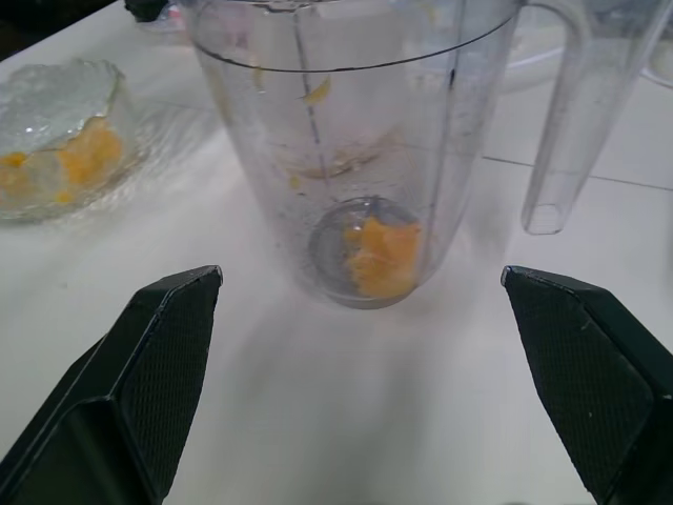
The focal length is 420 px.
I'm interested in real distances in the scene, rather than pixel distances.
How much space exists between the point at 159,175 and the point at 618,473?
38.1 cm

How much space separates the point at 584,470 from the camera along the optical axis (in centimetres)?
7.0

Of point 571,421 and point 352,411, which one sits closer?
point 571,421

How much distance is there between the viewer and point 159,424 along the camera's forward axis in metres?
0.07

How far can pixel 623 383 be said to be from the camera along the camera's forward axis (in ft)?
0.20

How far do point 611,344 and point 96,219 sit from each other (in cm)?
36.8

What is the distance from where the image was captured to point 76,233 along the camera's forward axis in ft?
1.09

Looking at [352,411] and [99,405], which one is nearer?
[99,405]

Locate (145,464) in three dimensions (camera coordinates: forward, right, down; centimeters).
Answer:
(6.2, -2.8, 3.2)

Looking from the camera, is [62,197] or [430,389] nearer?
[430,389]

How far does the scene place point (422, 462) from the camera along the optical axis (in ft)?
0.63

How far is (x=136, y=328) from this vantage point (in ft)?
0.22

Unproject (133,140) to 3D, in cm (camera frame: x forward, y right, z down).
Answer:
(39.5, -19.2, -10.8)

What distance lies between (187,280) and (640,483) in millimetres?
85

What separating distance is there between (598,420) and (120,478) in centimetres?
7.5

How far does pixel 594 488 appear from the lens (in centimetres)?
6.7

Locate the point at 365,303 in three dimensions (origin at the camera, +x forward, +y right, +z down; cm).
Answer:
(25.4, 2.0, 3.1)

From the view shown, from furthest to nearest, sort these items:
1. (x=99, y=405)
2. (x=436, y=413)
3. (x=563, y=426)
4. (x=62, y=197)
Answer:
(x=62, y=197)
(x=436, y=413)
(x=563, y=426)
(x=99, y=405)

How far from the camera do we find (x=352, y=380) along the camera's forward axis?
8.84 inches

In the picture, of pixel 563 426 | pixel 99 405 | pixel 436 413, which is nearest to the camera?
pixel 99 405

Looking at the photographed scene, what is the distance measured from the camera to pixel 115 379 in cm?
5.9

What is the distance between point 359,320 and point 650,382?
19.3 cm
